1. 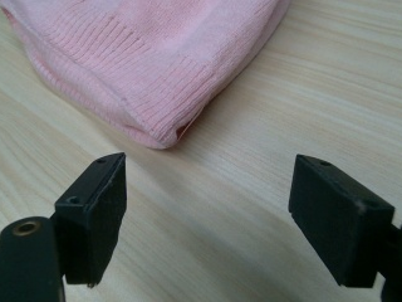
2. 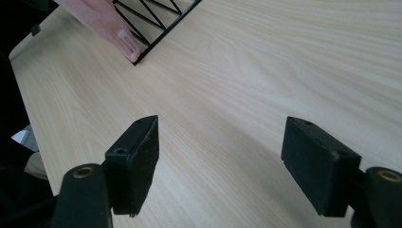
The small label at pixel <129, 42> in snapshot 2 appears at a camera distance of 253 millimetres.
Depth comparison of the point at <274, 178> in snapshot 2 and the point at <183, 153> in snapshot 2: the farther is the point at <183, 153> in snapshot 2.
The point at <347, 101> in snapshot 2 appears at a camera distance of 157 millimetres.
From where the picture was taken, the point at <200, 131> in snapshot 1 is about 152 millimetres away.
